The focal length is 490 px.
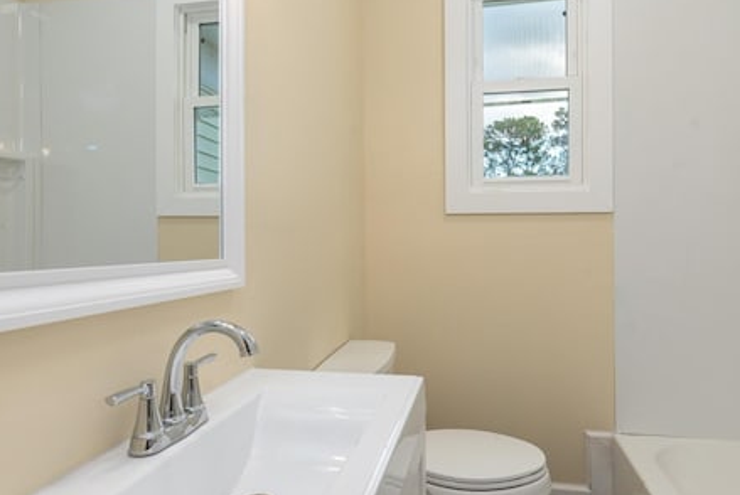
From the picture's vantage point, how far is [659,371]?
6.31ft

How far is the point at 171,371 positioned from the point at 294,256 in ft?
2.31

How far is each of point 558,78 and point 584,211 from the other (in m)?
0.59

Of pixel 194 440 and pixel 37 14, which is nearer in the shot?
pixel 37 14

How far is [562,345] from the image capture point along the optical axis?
202cm

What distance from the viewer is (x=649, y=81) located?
6.42ft

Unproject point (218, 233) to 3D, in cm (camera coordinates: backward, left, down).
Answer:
(-109, 32, -3)

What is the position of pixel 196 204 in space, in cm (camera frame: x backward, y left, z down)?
(-103, 35, -8)

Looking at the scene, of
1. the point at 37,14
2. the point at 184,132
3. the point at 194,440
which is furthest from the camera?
the point at 184,132

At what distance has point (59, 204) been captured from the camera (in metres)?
0.71

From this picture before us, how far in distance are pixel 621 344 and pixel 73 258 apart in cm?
195

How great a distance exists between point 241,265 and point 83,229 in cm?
42

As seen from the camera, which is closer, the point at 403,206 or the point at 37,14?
the point at 37,14

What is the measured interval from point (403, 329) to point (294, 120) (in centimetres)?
109

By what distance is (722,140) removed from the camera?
1884mm

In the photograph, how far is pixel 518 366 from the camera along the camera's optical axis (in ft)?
6.76

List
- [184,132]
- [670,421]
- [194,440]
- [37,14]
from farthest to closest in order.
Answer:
[670,421] → [184,132] → [194,440] → [37,14]

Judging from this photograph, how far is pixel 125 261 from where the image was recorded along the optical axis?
32.3 inches

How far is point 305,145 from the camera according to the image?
5.23ft

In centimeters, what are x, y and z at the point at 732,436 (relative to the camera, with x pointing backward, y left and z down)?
(-185, -146, 76)

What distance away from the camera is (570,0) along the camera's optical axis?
2.12 m

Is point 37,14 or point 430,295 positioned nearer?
point 37,14

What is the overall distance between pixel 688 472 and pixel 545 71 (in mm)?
1724
